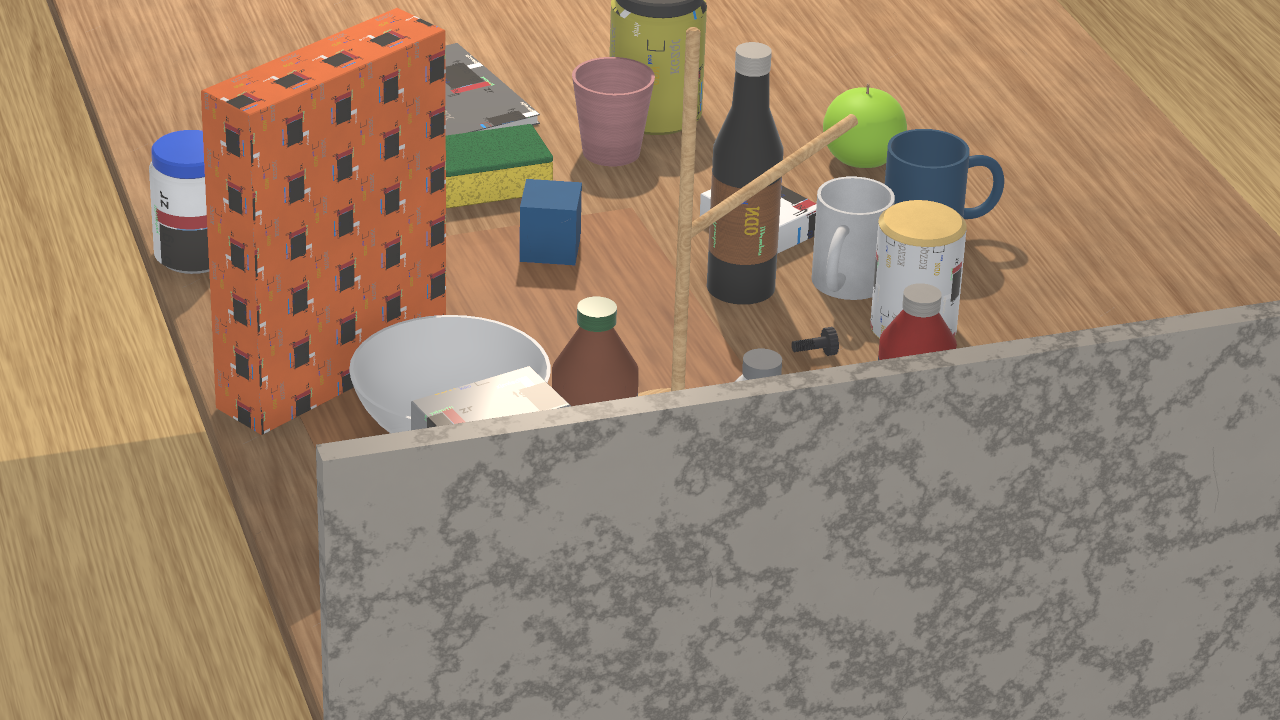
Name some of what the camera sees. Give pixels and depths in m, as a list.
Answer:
- jar [179,202]: 2.800 m
- cup [612,108]: 2.986 m

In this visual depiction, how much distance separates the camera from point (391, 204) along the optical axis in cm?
264.1

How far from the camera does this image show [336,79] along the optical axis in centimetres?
253.4

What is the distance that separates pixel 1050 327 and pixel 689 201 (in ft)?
1.438

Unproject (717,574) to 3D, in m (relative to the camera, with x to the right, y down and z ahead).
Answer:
(0.054, 0.150, 2.282)

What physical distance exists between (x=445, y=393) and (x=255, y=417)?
296mm

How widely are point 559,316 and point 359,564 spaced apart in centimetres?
65.5

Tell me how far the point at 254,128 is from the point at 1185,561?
0.772 metres

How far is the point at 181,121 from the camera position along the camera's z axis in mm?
3078

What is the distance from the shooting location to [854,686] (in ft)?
7.802

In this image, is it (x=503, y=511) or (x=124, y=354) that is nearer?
(x=503, y=511)

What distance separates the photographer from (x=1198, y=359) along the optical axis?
2315mm

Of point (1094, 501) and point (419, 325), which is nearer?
point (1094, 501)

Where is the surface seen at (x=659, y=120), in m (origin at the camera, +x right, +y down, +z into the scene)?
(0.018, -0.225, 3.068)

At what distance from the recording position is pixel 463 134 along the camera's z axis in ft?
9.815

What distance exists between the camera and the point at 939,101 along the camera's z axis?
10.359 feet

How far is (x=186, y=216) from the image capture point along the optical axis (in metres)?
2.807

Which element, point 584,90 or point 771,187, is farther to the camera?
point 584,90
